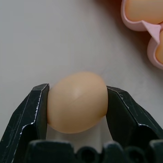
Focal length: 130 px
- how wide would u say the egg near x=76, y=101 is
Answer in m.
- Just about 0.038 m.
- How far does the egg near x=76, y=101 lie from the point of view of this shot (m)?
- Depth: 0.076 m.
